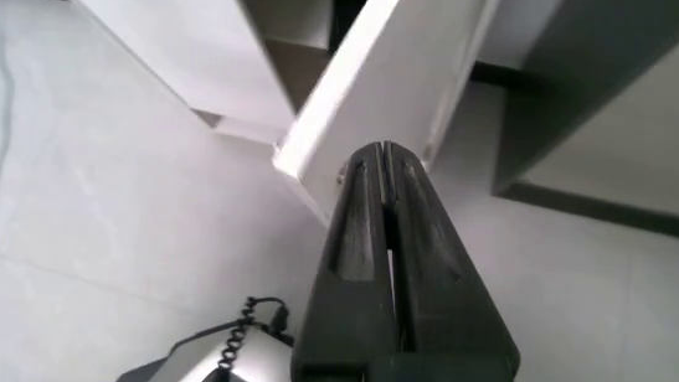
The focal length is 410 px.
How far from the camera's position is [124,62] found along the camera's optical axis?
1.15 metres

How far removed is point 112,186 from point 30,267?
0.28m

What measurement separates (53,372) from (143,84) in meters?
0.75

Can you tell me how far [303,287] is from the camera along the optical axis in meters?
0.95

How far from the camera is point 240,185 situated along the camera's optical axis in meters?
1.02

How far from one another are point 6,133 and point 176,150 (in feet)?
1.78

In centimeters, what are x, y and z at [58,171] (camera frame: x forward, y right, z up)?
(112.5, -76.2, 5.3)

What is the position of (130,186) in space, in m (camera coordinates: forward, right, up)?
(1.072, -0.541, 0.012)

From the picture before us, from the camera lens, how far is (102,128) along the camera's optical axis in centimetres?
113.4

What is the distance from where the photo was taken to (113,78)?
116.4cm

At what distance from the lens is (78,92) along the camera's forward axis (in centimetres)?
117.7

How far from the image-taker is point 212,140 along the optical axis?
1.06m

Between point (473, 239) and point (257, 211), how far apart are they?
0.51 meters

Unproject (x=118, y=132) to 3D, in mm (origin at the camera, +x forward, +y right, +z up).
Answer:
(1121, -601, 161)

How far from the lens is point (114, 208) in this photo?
3.498ft

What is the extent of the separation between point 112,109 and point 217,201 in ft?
1.43

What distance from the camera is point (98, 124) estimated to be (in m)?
1.14

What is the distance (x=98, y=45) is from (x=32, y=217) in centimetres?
51.0
